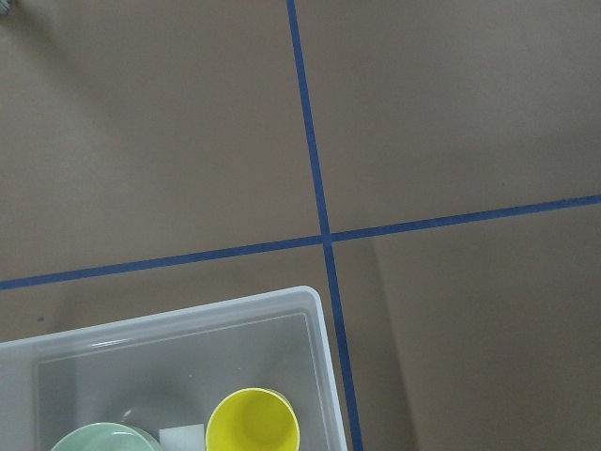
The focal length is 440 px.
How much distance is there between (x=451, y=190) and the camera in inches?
19.24

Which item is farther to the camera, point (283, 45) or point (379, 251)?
point (283, 45)

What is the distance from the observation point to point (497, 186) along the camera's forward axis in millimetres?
487

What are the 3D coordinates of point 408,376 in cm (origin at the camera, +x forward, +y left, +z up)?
(44.4, -10.9, -15.1)

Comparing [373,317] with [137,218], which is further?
[137,218]

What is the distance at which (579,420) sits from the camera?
0.426 meters

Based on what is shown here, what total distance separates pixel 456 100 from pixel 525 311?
0.821ft

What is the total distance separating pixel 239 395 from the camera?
0.382 meters

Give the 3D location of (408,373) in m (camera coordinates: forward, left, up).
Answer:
(0.444, -0.110, -0.148)

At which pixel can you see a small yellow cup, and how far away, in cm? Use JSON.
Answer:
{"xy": [252, 426], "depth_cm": 43.7}

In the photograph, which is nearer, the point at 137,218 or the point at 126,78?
the point at 137,218

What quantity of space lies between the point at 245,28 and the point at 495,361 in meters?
0.482

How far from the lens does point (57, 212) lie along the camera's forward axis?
501mm

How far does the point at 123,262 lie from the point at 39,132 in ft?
0.656

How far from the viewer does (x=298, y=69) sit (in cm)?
53.4

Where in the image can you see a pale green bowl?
(99, 438)

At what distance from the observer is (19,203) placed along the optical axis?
1.660 ft

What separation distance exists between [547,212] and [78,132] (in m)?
0.549

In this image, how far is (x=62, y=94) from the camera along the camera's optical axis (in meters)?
0.539
